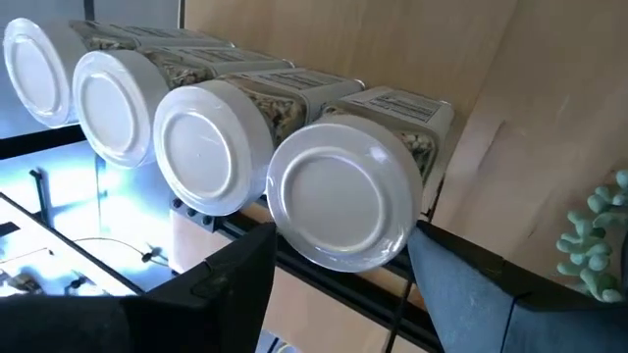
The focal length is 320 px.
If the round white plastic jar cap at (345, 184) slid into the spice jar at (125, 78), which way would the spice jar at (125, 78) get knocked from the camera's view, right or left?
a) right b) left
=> b
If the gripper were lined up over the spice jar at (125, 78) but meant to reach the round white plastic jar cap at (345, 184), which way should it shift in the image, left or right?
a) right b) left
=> a
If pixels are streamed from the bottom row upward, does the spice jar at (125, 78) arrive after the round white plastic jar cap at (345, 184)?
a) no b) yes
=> b
